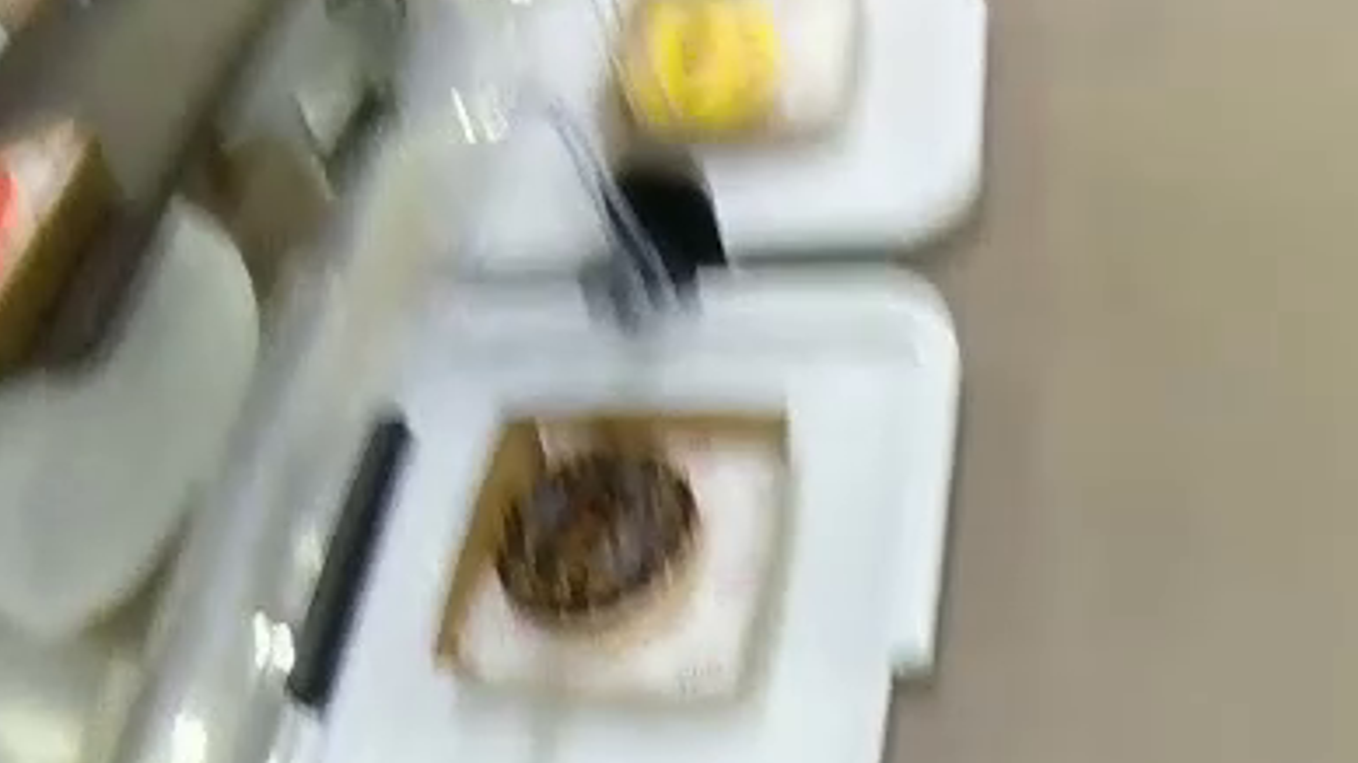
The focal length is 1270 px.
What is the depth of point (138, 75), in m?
0.585
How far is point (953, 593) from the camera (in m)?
0.521
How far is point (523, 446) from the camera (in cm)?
58.2
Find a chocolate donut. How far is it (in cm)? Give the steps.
Location: (589, 530)
Edge pixels: (509, 594), (684, 477)
Apparent size = √((684 - 509)² + (594 - 477)²) = 211 px
Actual size ≈ 9.0 cm
Depth = focal length · actual size / apparent size = 1270 · 9.0 / 211 = 54.2 cm
